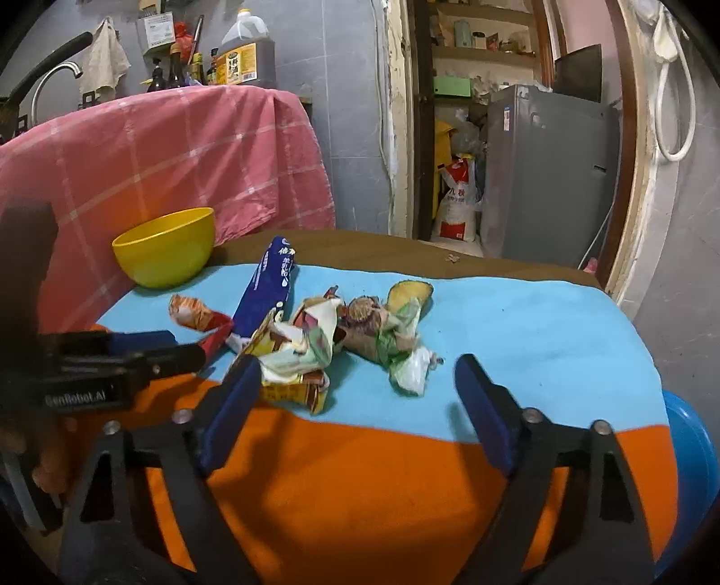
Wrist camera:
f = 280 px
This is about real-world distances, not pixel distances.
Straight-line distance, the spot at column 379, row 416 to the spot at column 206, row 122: 45.4cm.
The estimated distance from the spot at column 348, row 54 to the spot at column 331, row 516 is 80.1cm.
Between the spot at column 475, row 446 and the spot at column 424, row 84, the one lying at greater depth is the spot at column 424, row 84.
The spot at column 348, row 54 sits 51.3cm from the camera.
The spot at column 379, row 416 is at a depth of 13.6cm.
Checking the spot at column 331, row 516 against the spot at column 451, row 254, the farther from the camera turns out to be the spot at column 451, row 254.
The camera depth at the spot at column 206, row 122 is 33.3cm.
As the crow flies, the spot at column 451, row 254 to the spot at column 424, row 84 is 137.7cm.
